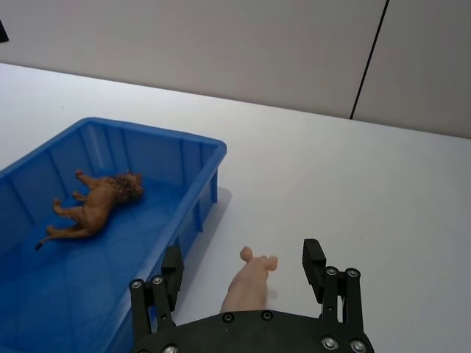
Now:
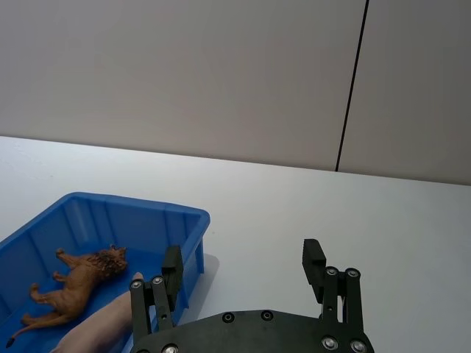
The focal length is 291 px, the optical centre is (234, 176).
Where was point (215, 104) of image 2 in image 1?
[233, 39]
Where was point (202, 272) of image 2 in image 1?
[215, 202]
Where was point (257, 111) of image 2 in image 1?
[276, 50]
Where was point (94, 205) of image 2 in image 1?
[110, 130]
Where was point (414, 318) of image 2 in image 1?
[415, 254]
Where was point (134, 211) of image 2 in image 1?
[150, 138]
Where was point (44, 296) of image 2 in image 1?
[66, 210]
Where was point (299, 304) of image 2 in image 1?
[308, 236]
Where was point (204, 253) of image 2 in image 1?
[218, 184]
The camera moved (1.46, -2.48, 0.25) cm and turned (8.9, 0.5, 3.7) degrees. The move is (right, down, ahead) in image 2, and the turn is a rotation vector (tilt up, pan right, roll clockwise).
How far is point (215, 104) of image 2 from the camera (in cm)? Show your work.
In image 1: (233, 39)
Lens distortion: small
With the camera's turn undone = (233, 39) rotated by (-8.9, -0.5, -3.7) degrees = (224, 91)
Disparity in y = 91 - 104 = -13 px
Pixels from centre = 91 - 176 = -85 px
Depth = (focal length · move down - pixels from centre · move ahead) / disparity = (291 · (-2.48) - (-85) · 0.25) / (-13) = (-721.68 - (-21.25)) / (-13) = -700.43 / (-13) = 53.9 cm
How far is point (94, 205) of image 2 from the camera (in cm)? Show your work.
In image 1: (110, 130)
Lens distortion: small
With the camera's turn undone = (110, 130) rotated by (-8.9, -0.5, -3.7) degrees = (107, 184)
Disparity in y = 184 - 205 = -21 px
Pixels from centre = 184 - 176 = 8 px
Depth = (focal length · move down - pixels from centre · move ahead) / disparity = (291 · (-2.48) - 8 · 0.25) / (-21) = (-721.68 - 2) / (-21) = -723.68 / (-21) = 34.5 cm
